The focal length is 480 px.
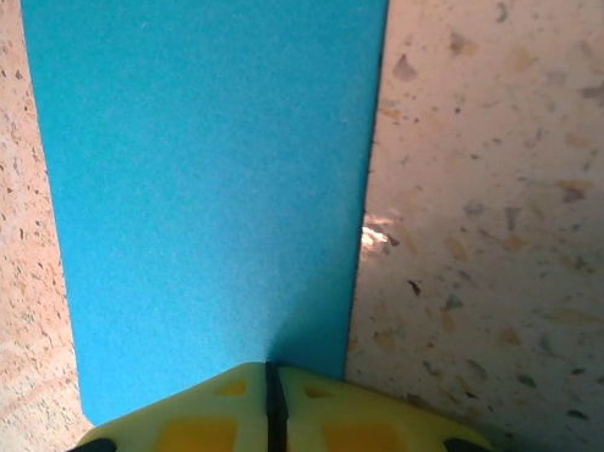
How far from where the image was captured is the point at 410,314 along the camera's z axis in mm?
71

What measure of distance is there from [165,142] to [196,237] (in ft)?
0.064

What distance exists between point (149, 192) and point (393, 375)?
0.060 meters

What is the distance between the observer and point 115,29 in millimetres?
90

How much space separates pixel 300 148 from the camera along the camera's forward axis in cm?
7.3

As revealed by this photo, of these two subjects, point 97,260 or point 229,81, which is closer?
point 229,81

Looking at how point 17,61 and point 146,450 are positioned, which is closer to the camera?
point 146,450

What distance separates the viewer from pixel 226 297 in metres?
0.094

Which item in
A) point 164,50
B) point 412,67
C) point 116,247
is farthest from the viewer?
point 116,247

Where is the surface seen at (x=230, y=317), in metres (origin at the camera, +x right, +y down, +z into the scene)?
(-0.014, 0.018, 0.096)

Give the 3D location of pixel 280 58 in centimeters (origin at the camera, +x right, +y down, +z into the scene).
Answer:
(-0.3, -2.5, 7.0)

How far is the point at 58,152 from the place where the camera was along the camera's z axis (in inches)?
4.65

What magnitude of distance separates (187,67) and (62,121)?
49mm

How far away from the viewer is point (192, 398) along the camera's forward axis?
75 millimetres

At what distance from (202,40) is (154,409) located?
0.059 m

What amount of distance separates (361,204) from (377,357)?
25mm

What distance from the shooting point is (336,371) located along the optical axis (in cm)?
8.3

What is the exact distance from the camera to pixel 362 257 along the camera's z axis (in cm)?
7.3

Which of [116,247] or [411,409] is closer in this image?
[411,409]

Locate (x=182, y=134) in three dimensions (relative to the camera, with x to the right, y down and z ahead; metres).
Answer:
(-0.022, -0.017, 0.088)

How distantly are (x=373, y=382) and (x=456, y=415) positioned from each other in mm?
13

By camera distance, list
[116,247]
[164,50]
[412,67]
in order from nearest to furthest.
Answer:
1. [412,67]
2. [164,50]
3. [116,247]

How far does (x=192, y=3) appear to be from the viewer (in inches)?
3.02
